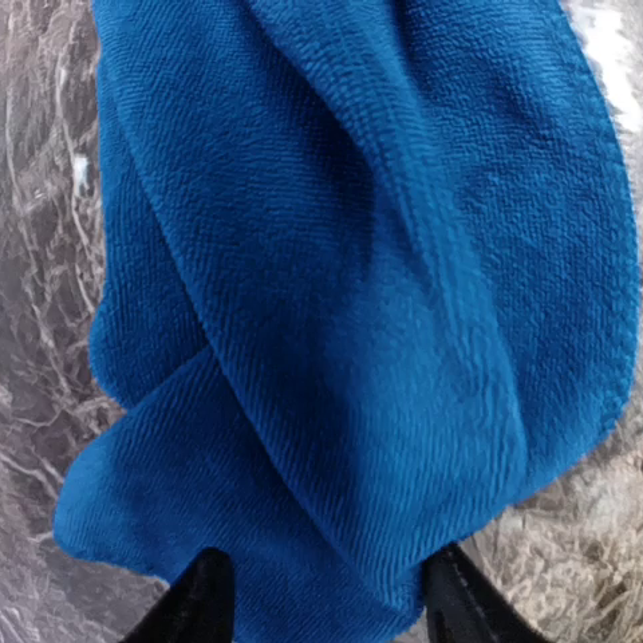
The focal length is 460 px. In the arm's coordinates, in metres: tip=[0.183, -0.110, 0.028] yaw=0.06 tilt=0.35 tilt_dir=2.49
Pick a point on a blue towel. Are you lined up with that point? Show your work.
Blue towel: pixel (365, 328)
Where the gripper would land: (334, 556)
Error right in the picture: about 0.005 m
Error up in the picture: about 0.053 m
Picture right, in the arm's axes = (cos(yaw), sin(yaw)) = (cos(0.06), sin(0.06)) = (0.998, 0.060)
Picture up, in the arm's axes = (-sin(yaw), cos(yaw)) = (-0.060, 0.998)
Move = error right * picture right + error up * picture up = 0.005 * (0.998, 0.060) + 0.053 * (-0.060, 0.998) = (0.002, 0.053) m
Target = tip + move = (0.183, -0.110) + (0.002, 0.053) = (0.185, -0.057) m
Length of the move = sqrt(0.002^2 + 0.053^2) = 0.053 m
Lined up (within 0.02 m)? 0.053 >= 0.02, so no
